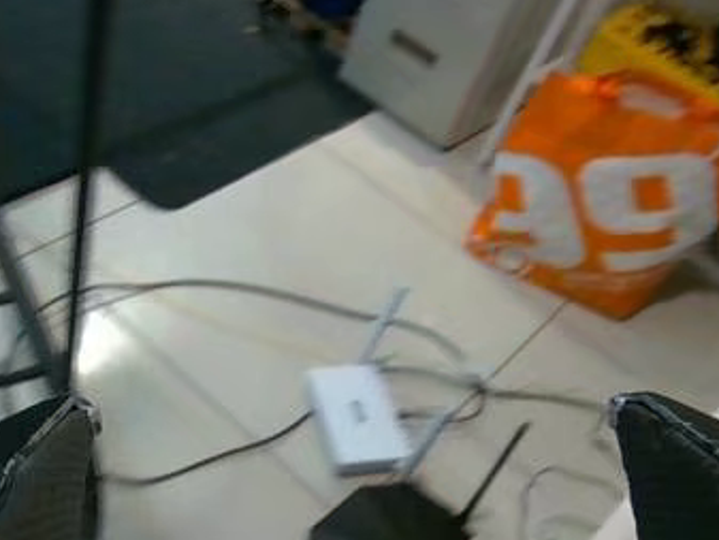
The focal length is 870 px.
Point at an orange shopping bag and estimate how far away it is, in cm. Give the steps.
Location: (619, 167)
Edges: (572, 296), (670, 85)
Apparent span = √((670 − 572)² + (296 − 85)²) = 233 px
True span ≈ 33.9 cm
Depth = focal length × true span ÷ apparent span = 870 × 33.9 ÷ 233 = 126.6 cm
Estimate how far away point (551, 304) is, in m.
1.362
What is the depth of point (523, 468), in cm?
114.0
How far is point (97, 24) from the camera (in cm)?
60.3
